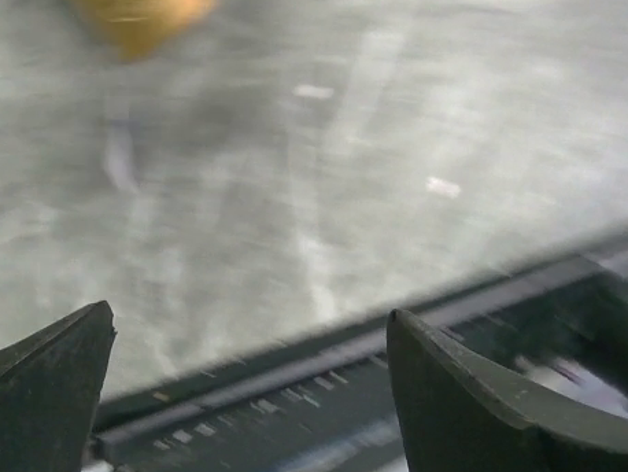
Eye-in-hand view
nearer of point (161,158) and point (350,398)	Point (161,158)
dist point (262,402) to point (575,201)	10.0 inches
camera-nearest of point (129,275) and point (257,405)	Point (129,275)
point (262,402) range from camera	12.0 inches
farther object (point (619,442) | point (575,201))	Point (575,201)
